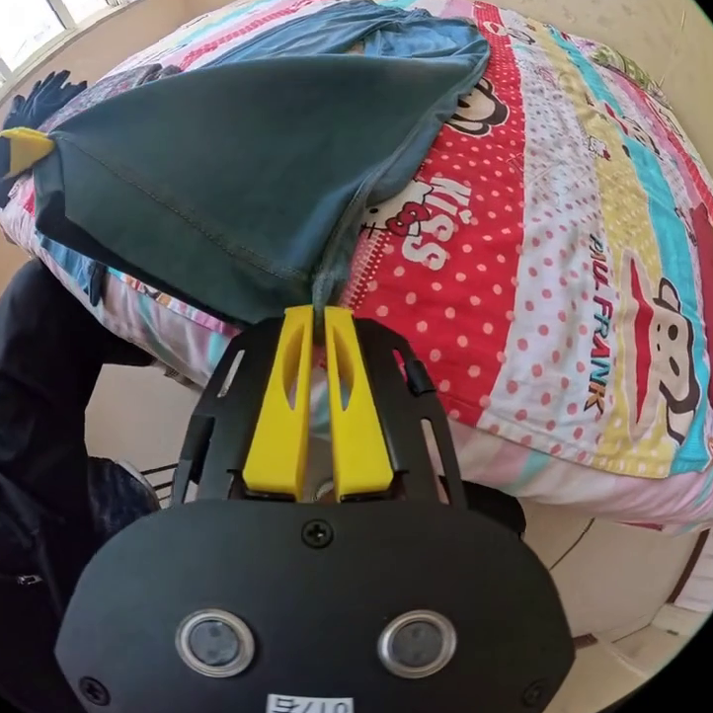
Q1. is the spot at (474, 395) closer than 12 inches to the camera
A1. yes

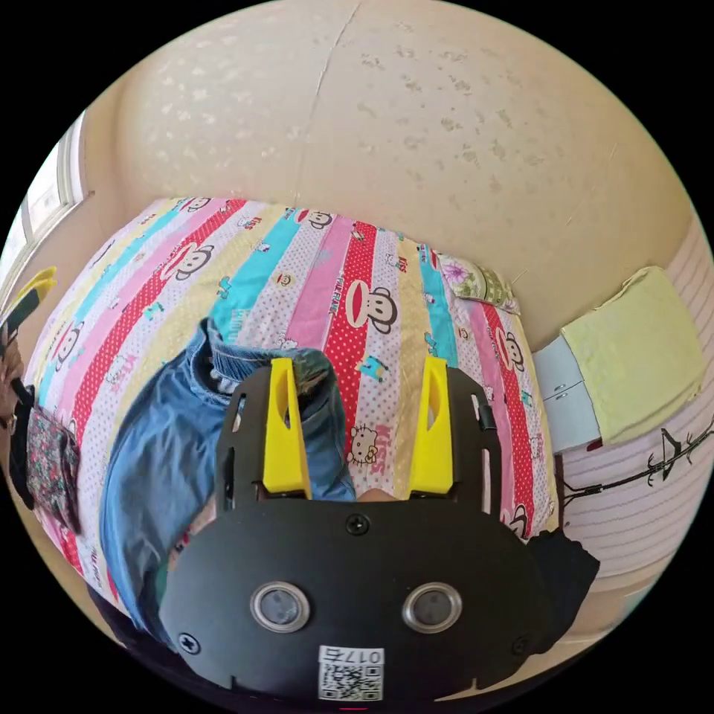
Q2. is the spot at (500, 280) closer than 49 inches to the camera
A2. yes

